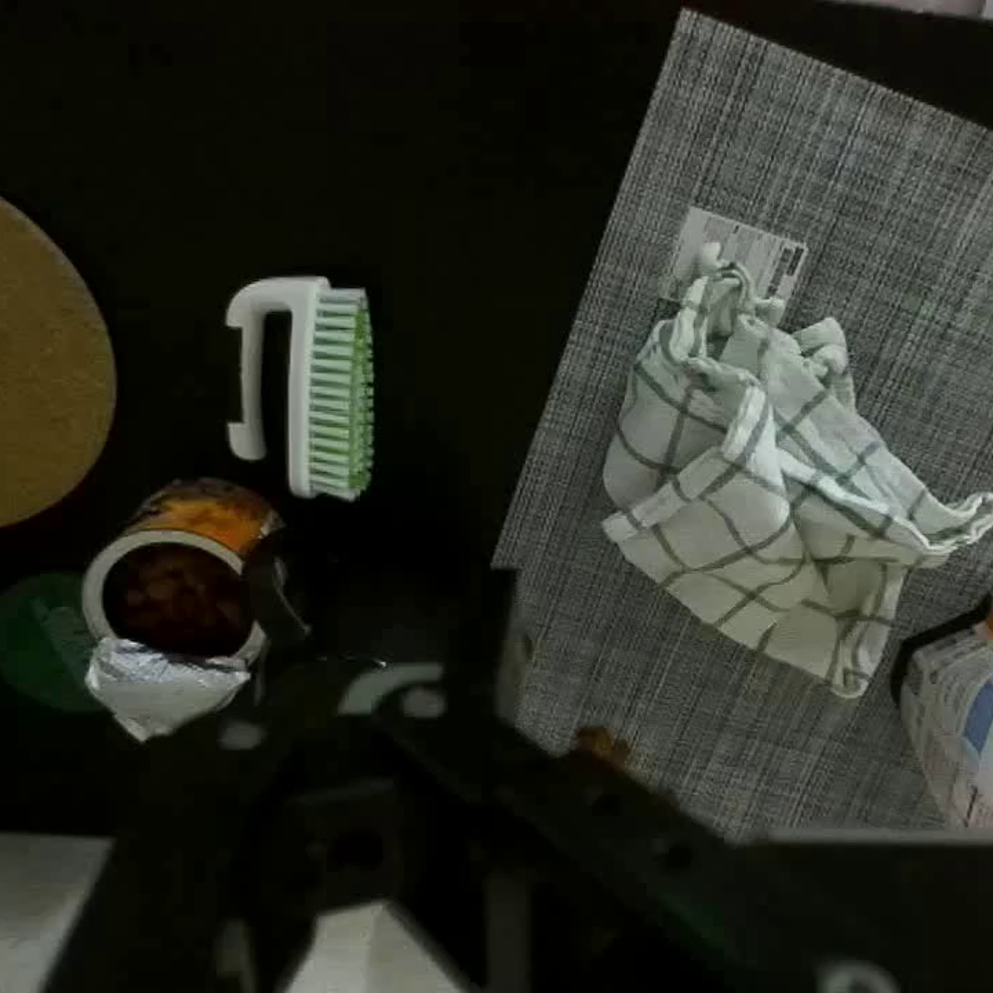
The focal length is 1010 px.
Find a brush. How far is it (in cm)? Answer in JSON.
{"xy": [338, 393], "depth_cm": 46.5}
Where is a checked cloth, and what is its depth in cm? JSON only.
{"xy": [771, 469], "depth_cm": 43.2}
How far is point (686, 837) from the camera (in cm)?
8.7
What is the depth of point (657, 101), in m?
0.450
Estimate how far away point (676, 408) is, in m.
0.453
